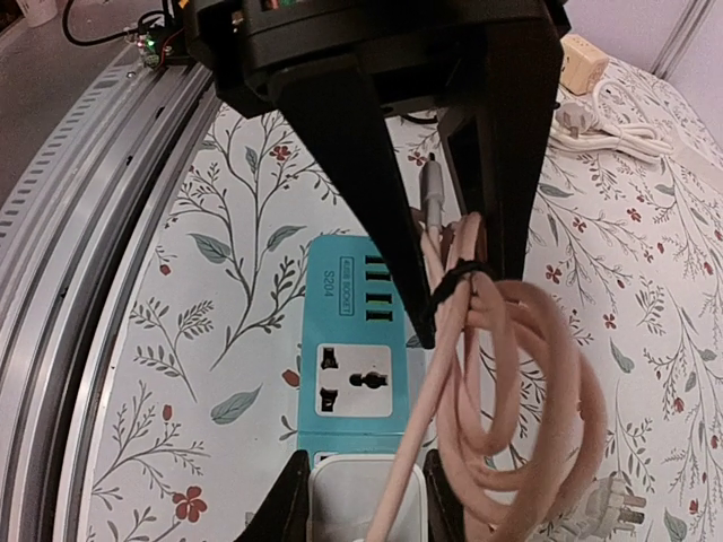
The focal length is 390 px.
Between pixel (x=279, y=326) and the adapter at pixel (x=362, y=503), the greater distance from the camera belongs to pixel (x=279, y=326).
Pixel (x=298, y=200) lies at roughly 25.3cm from the camera.
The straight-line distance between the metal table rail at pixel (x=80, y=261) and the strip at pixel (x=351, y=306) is 18.7cm.
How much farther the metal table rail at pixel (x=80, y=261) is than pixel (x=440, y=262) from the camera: 11.9cm.
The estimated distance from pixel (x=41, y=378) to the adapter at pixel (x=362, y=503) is 21.5cm.
